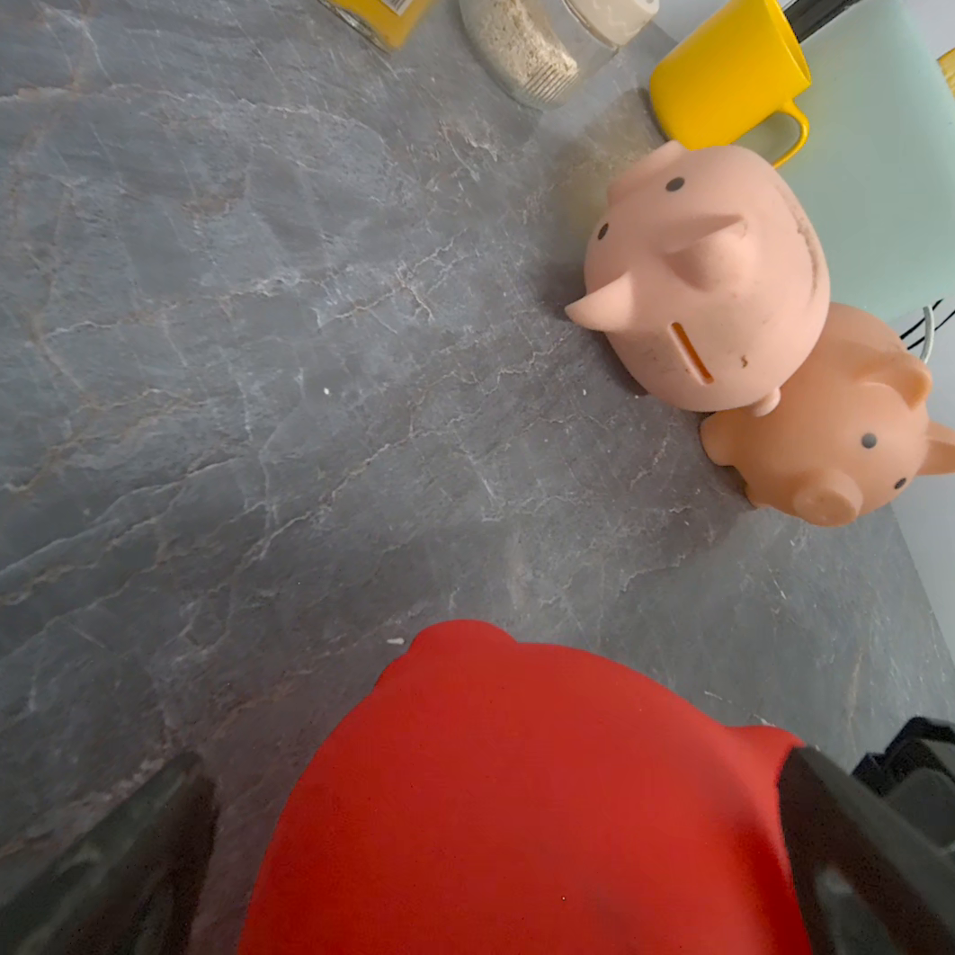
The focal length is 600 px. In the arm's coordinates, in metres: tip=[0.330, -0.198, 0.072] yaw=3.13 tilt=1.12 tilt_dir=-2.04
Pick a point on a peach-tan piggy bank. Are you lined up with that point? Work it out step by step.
Peach-tan piggy bank: at (847, 440)
Going straight down, the gripper lands at: (285, 760)
Error right in the image ≈ 0.235 m
Error up in the image ≈ 0.128 m
Image right, in the arm's axes = (cos(yaw), sin(yaw)) = (cos(3.13), sin(3.13)) = (-1.000, 0.012)
Image up, in the arm's axes = (-sin(yaw), cos(yaw)) = (-0.012, -1.000)
Move = error right * image right + error up * image up = 0.235 * (-1.000, 0.012) + 0.128 * (-0.012, -1.000) = (-0.237, -0.125) m
Goal = tip + move = (0.330, -0.198) + (-0.237, -0.125) = (0.093, -0.323) m
Length of the move = sqrt((-0.237)^2 + (-0.125)^2) = 0.268 m
Lined up (within 0.02 m)? 0.268 >= 0.02, so no
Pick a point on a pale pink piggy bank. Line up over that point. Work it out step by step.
Pale pink piggy bank: at (709, 286)
Going straight down, the gripper lands at: (285, 760)
Error right in the image ≈ 0.122 m
Error up in the image ≈ 0.157 m
Image right, in the arm's axes = (cos(yaw), sin(yaw)) = (cos(3.13), sin(3.13)) = (-1.000, 0.012)
Image up, in the arm's axes = (-sin(yaw), cos(yaw)) = (-0.012, -1.000)
Move = error right * image right + error up * image up = 0.122 * (-1.000, 0.012) + 0.157 * (-0.012, -1.000) = (-0.124, -0.156) m
Goal = tip + move = (0.330, -0.198) + (-0.124, -0.156) = (0.206, -0.354) m
Length of the move = sqrt((-0.124)^2 + (-0.156)^2) = 0.199 m
Lined up before moving (within 0.02 m)? 0.199 >= 0.02, so no
